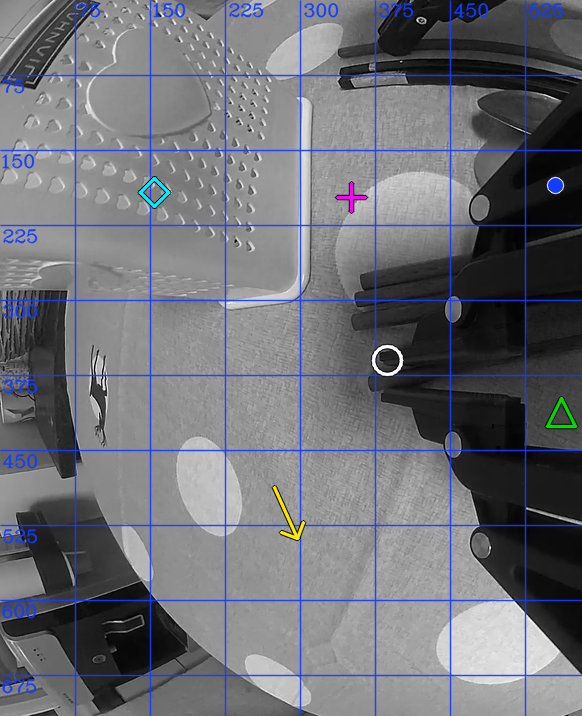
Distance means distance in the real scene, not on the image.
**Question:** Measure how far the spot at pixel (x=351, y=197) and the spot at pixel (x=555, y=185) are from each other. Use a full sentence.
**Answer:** The estimated distance from the spot at pixel (x=555, y=185) to the spot at pixel (x=351, y=197) is 11.2 centimetres.

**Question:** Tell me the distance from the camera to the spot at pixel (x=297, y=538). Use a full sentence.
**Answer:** In this image, the depth of the spot at pixel (x=297, y=538) is roughly 15.8 centimetres.

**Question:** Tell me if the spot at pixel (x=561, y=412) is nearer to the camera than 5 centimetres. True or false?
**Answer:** false

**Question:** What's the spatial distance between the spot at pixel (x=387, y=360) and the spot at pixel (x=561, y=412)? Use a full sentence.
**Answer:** The estimated distance from the spot at pixel (x=561, y=412) to the spot at pixel (x=387, y=360) is 7.2 centimetres.

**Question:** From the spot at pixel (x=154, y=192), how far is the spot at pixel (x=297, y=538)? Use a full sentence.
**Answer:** The direct distance between the spot at pixel (x=154, y=192) and the spot at pixel (x=297, y=538) works out to 17.1 centimetres.

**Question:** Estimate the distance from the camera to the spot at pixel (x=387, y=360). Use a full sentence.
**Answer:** Judging by eye, the spot at pixel (x=387, y=360) is 11.8 centimetres from the camera.

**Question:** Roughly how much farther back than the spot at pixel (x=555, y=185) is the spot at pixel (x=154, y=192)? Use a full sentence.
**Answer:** Seen from the camera, the spot at pixel (x=154, y=192) lies further off than the spot at pixel (x=555, y=185) by about 4.7 centimetres.

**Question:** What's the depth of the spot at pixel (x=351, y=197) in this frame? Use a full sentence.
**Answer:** The camera depth at the spot at pixel (x=351, y=197) is 14.0 centimetres.

